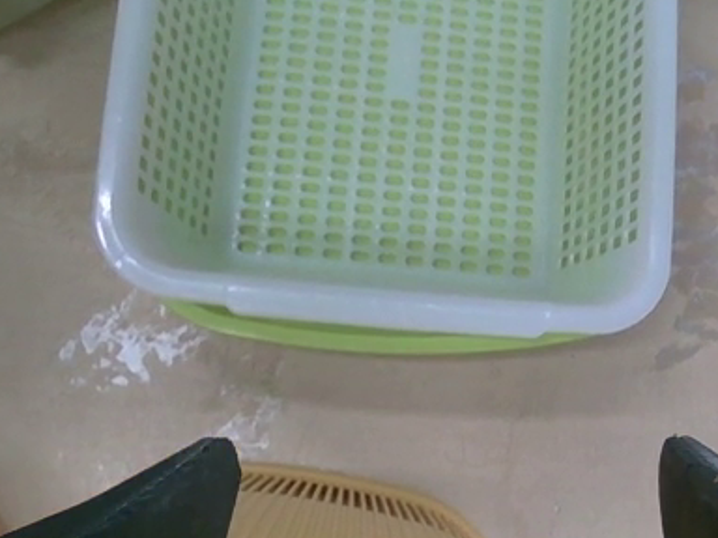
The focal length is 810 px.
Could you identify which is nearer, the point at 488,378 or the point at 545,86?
the point at 488,378

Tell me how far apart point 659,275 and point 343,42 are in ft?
0.818

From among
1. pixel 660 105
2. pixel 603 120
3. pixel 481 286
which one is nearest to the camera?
pixel 660 105

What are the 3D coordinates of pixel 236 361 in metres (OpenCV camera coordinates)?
(-0.066, 0.053, 0.468)

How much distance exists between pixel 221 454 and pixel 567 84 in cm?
42.1

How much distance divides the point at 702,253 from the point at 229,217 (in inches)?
11.41

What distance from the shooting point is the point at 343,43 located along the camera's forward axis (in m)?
0.509

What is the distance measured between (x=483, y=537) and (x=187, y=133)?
0.272 meters

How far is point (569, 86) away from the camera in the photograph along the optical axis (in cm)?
49.9

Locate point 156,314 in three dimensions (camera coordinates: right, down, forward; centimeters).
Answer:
(-11.0, 2.7, 47.3)

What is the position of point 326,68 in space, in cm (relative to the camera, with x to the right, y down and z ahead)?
(-1.7, -12.2, 50.9)

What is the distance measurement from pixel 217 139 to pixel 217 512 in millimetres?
363

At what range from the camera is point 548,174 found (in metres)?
0.493

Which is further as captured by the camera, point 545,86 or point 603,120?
point 545,86

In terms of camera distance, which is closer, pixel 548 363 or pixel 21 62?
pixel 548 363

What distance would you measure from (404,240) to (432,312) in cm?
12.3

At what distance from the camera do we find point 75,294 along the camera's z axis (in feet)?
1.559

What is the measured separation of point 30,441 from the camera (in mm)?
457

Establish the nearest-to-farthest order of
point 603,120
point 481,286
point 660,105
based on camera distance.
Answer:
point 660,105
point 603,120
point 481,286

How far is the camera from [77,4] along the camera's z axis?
0.512m

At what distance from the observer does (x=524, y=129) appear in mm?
499

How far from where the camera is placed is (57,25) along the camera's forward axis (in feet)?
1.671

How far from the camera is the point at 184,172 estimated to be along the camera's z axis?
0.438 m
